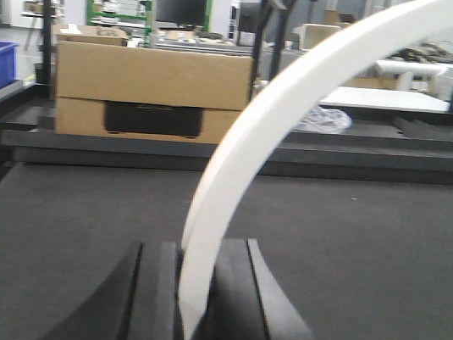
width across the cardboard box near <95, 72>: 127 millimetres
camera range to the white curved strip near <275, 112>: 90 millimetres
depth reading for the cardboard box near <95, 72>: 978 millimetres
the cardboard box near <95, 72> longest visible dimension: 450 millimetres
